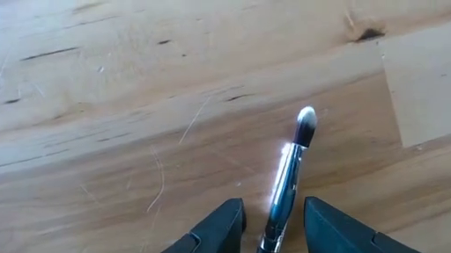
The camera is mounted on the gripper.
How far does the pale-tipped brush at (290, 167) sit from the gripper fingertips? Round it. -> 2 cm
